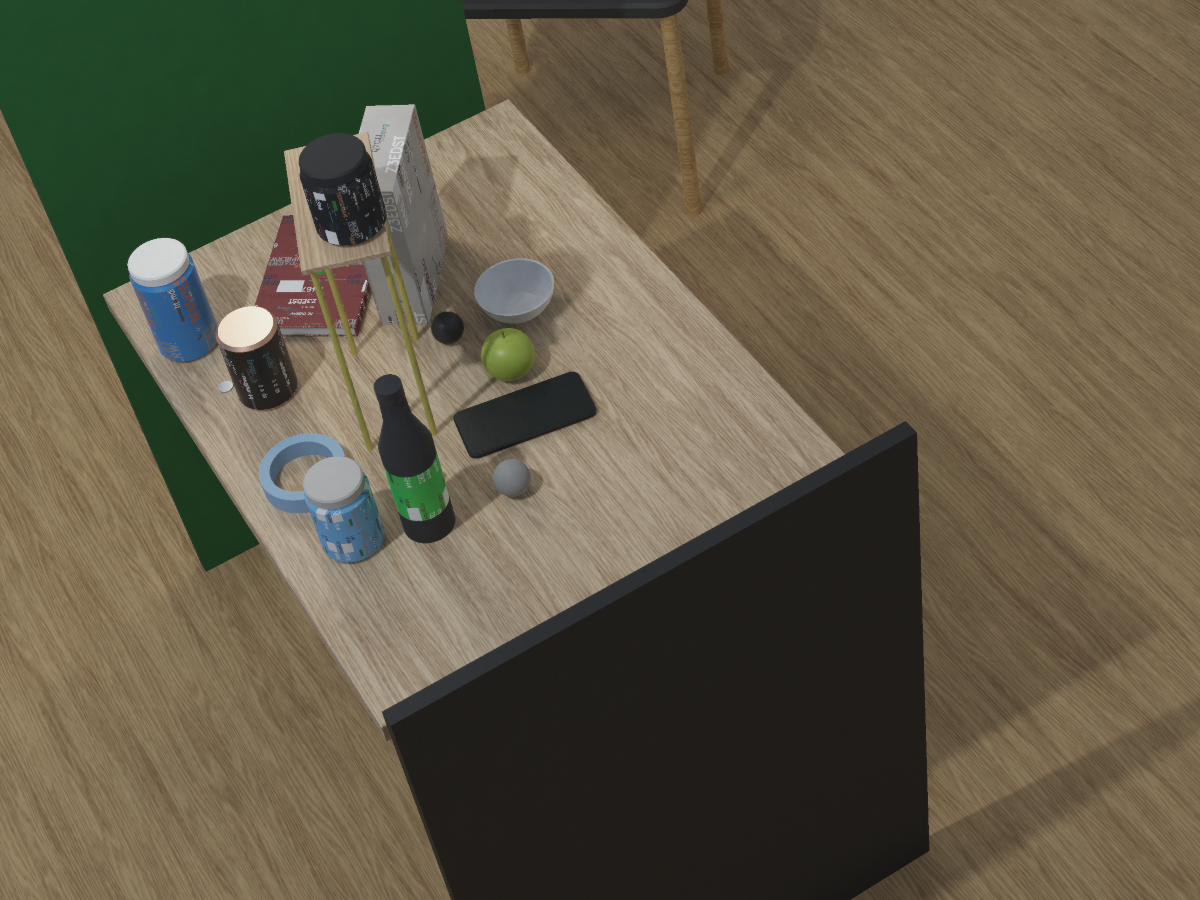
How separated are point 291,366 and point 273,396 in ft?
0.140

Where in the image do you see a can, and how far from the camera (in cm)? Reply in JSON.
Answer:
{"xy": [256, 358], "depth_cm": 249.0}

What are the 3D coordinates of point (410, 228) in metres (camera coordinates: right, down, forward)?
(-0.225, -0.263, 2.534)

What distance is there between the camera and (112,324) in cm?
293.4

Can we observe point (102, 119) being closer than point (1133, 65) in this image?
Yes

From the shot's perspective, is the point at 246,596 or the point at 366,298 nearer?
the point at 366,298

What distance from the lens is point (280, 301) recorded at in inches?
104.67

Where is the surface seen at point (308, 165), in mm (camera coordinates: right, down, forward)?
(-301, -294, 2207)

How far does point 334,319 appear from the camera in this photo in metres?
2.625

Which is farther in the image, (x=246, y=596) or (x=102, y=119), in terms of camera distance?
(x=246, y=596)

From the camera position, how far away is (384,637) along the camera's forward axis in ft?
7.587

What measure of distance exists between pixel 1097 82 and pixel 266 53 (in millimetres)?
1680

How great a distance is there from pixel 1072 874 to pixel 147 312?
4.561 feet

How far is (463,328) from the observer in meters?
2.580

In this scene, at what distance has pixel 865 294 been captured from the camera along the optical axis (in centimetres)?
354.3

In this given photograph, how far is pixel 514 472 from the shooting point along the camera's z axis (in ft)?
7.840

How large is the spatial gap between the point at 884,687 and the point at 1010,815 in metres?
0.468

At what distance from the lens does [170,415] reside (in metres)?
3.094
